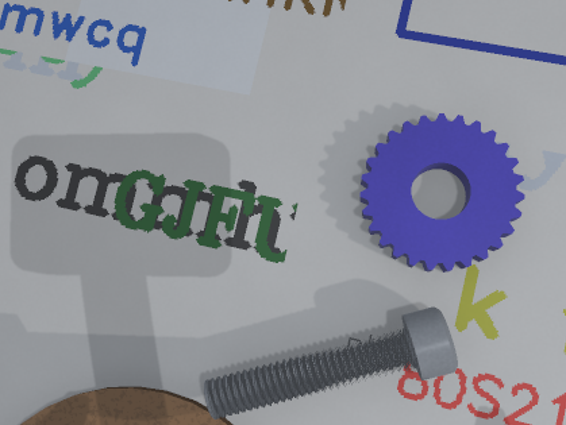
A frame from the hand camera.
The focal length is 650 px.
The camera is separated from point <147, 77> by 175 millimetres.
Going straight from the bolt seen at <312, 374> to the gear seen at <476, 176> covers 60 millimetres.
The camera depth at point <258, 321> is 162 millimetres.
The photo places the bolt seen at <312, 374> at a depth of 148 millimetres.
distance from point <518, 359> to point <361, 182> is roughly 56 millimetres
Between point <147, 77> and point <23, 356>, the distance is 82 millimetres.
